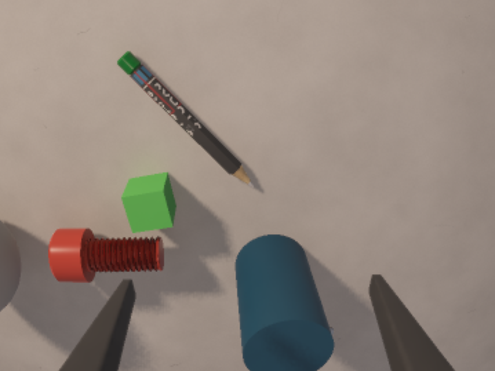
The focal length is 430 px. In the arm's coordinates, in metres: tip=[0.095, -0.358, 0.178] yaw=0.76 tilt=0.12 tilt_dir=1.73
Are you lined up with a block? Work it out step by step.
Block: pixel (149, 203)
Going straight down, the gripper lands at: (237, 167)
Gap right in the image ≈ -0.045 m
Gap up in the image ≈ -0.011 m
Image right, in the arm's axes = (cos(yaw), sin(yaw)) = (cos(0.76), sin(0.76)) = (0.725, 0.689)
Image up, in the arm's axes = (-sin(yaw), cos(yaw)) = (-0.689, 0.725)
Move = gap right × image right + gap up × image up = -0.045 × (0.725, 0.689) + (-0.011) × (-0.689, 0.725) = (-0.025, -0.039) m
New position = tip + move = (0.095, -0.358) + (-0.025, -0.039) = (0.070, -0.397) m
Length of the move = √((-0.025)² + (-0.039)²) = 0.046 m
Lined up (within 0.02 m)? 0.046 ≥ 0.02, so no
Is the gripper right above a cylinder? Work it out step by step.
Cylinder: pixel (280, 311)
Going straight down, the gripper lands at: (237, 167)
Gap right in the image ≈ 0.015 m
Gap up in the image ≈ -0.046 m
Image right, in the arm's axes = (cos(yaw), sin(yaw)) = (cos(0.76), sin(0.76)) = (0.725, 0.689)
Image up, in the arm's axes = (-sin(yaw), cos(yaw)) = (-0.689, 0.725)
Move = gap right × image right + gap up × image up = 0.015 × (0.725, 0.689) + (-0.046) × (-0.689, 0.725) = (0.043, -0.023) m
New position = tip + move = (0.095, -0.358) + (0.043, -0.023) = (0.138, -0.381) m
Length of the move = √(0.043² + (-0.023)²) = 0.049 m
Lined up (within 0.02 m)? 0.049 ≥ 0.02, so no
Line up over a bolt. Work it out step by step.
Bolt: pixel (99, 255)
Going straight down, the gripper lands at: (237, 167)
Gap right in the image ≈ -0.077 m
Gap up in the image ≈ -0.042 m
Image right, in the arm's axes = (cos(yaw), sin(yaw)) = (cos(0.76), sin(0.76)) = (0.725, 0.689)
Image up, in the arm's axes = (-sin(yaw), cos(yaw)) = (-0.689, 0.725)
Move = gap right × image right + gap up × image up = -0.077 × (0.725, 0.689) + (-0.042) × (-0.689, 0.725) = (-0.027, -0.084) m
New position = tip + move = (0.095, -0.358) + (-0.027, -0.084) = (0.068, -0.442) m
Length of the move = √((-0.027)² + (-0.084)²) = 0.088 m
Already lined up (within 0.02 m)? 0.088 ≥ 0.02, so no
